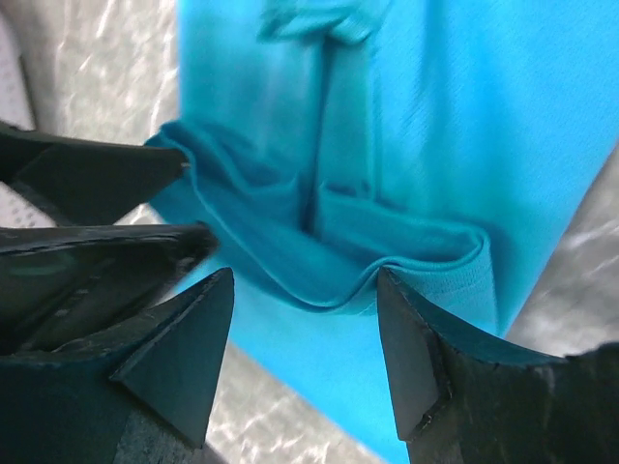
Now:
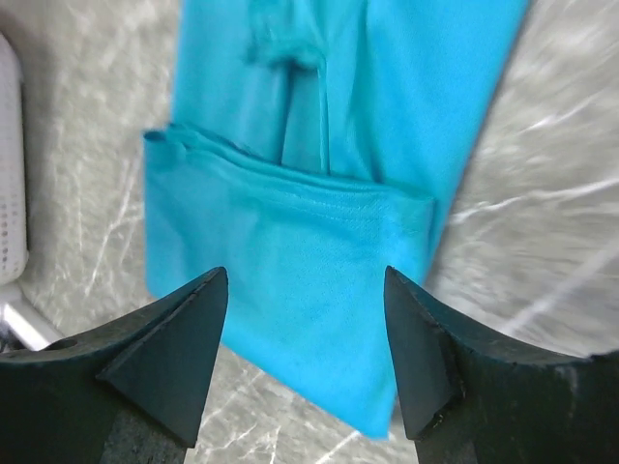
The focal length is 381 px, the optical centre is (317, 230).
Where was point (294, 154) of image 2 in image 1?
[335, 153]
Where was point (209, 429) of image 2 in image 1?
[254, 430]
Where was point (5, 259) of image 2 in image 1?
hidden
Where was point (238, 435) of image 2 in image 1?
[284, 442]
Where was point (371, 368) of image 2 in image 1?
hidden
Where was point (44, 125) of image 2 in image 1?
[51, 105]
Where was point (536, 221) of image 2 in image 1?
out of view
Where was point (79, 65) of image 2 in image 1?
[73, 33]
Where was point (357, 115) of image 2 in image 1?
[425, 108]
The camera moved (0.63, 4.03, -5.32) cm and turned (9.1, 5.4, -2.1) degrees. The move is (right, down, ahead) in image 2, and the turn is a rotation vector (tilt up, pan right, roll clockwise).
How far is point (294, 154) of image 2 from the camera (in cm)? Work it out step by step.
In image 1: (335, 153)
Lens distortion: small
With the camera's turn undone = (335, 153) rotated by (-9.1, -5.4, 2.1) degrees = (301, 215)
Shift in y = 215 − 154 = 61 px
Pixels from centre = 215 − 230 = -15 px
Depth = (focal length × move down − pixels from centre × move ahead) ÷ shift = (381 × 4.03 − (-15) × (-5.32)) ÷ 61 = (1535.43 − 79.8) ÷ 61 = 1455.63 ÷ 61 = 23.9 cm
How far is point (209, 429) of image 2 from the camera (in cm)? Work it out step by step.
In image 1: (254, 430)
Lens distortion: small
With the camera's turn undone = (254, 430) rotated by (-9.1, -5.4, 2.1) degrees = (198, 517)
Shift in y = 517 − 429 = 88 px
Pixels from centre = 517 − 230 = 287 px
Depth = (focal length × move down − pixels from centre × move ahead) ÷ shift = (381 × 4.03 − 287 × (-5.32)) ÷ 88 = (1535.43 − (-1526.84)) ÷ 88 = 3062.27 ÷ 88 = 34.8 cm
